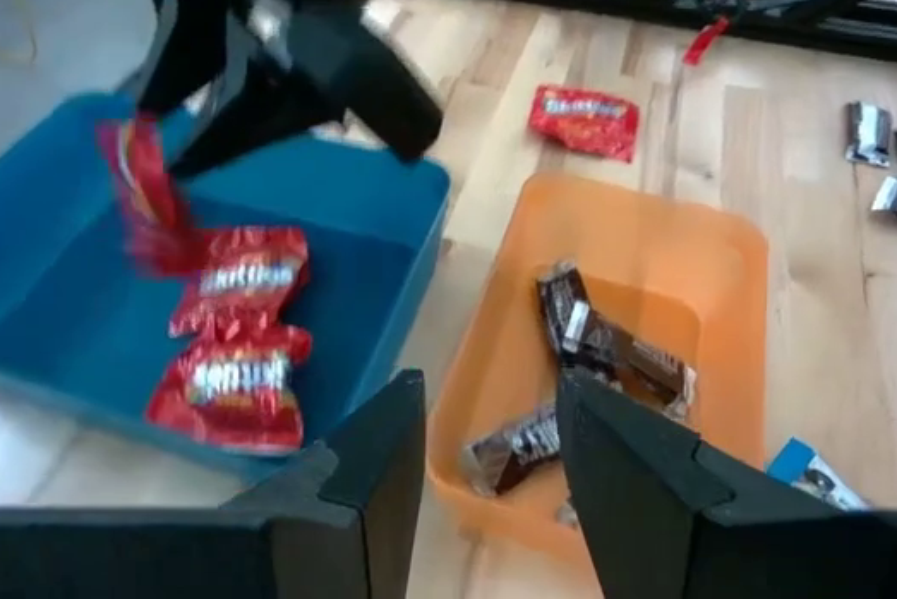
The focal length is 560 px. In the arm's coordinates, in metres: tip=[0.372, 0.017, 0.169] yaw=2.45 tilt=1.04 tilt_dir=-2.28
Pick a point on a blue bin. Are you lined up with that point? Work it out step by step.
Blue bin: at (23, 299)
Spot straight below the gripper: (458, 588)
Offset right in the image ~ -0.260 m
Offset up in the image ~ 0.155 m
Image right, in the arm's axes = (cos(yaw), sin(yaw)) = (cos(2.45), sin(2.45)) = (-0.770, 0.638)
Image up, in the arm's axes = (-sin(yaw), cos(yaw)) = (-0.638, -0.770)
Move = offset right * image right + offset up * image up = -0.260 * (-0.770, 0.638) + 0.155 * (-0.638, -0.770) = (0.101, -0.285) m
New position = tip + move = (0.372, 0.017) + (0.101, -0.285) = (0.473, -0.268) m
Distance to move = sqrt(0.101**2 + (-0.285)**2) = 0.302 m
Lined up (within 0.02 m)? 0.302 >= 0.02, so no
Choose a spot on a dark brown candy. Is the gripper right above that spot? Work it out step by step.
Dark brown candy: at (508, 453)
Spot straight below the gripper: (458, 588)
Offset right in the image ~ 0.024 m
Offset up in the image ~ 0.054 m
Image right, in the arm's axes = (cos(yaw), sin(yaw)) = (cos(2.45), sin(2.45)) = (-0.770, 0.638)
Image up, in the arm's axes = (-sin(yaw), cos(yaw)) = (-0.638, -0.770)
Move = offset right * image right + offset up * image up = 0.024 * (-0.770, 0.638) + 0.054 * (-0.638, -0.770) = (-0.053, -0.026) m
New position = tip + move = (0.372, 0.017) + (-0.053, -0.026) = (0.319, -0.009) m
Distance to move = sqrt((-0.053)**2 + (-0.026)**2) = 0.059 m
Lined up (within 0.02 m)? 0.059 >= 0.02, so no
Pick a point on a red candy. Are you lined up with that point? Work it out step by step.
Red candy: at (583, 117)
Spot straight below the gripper: (458, 588)
Offset right in the image ~ 0.104 m
Offset up in the image ~ 0.326 m
Image right, in the arm's axes = (cos(yaw), sin(yaw)) = (cos(2.45), sin(2.45)) = (-0.770, 0.638)
Image up, in the arm's axes = (-sin(yaw), cos(yaw)) = (-0.638, -0.770)
Move = offset right * image right + offset up * image up = 0.104 * (-0.770, 0.638) + 0.326 * (-0.638, -0.770) = (-0.288, -0.185) m
New position = tip + move = (0.372, 0.017) + (-0.288, -0.185) = (0.084, -0.168) m
Distance to move = sqrt((-0.288)**2 + (-0.185)**2) = 0.342 m
Lined up (within 0.02 m)? 0.342 >= 0.02, so no
